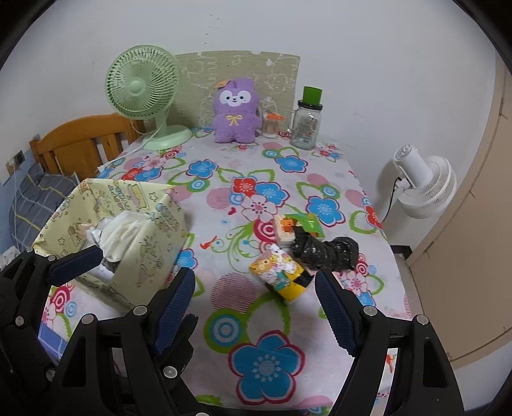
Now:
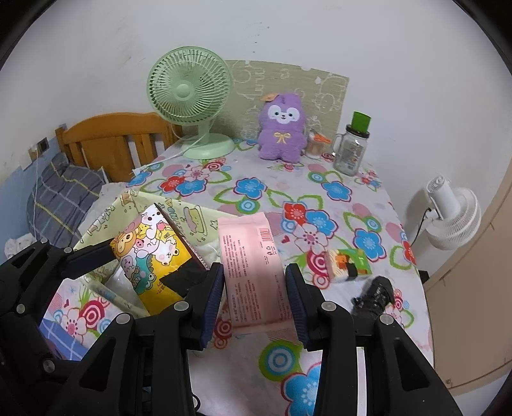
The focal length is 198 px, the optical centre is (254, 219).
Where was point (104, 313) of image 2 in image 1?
[70, 296]
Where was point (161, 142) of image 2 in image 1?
[126, 141]
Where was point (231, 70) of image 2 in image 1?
[184, 63]
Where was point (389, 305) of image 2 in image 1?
[350, 270]
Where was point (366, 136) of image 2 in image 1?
[319, 108]
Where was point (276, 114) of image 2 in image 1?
[227, 98]
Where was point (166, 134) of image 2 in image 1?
[129, 132]
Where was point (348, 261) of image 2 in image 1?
[295, 224]
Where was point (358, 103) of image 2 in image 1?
[312, 80]
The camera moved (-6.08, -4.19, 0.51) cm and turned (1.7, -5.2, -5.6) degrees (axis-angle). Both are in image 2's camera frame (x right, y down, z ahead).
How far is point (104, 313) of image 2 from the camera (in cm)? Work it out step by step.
In image 1: (70, 296)
Lens distortion: too large to triangulate
Depth by eye ≈ 20.8 cm
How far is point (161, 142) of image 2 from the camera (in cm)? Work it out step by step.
In image 1: (126, 141)
Lens distortion: too large to triangulate
Depth by eye ≈ 70.7 cm
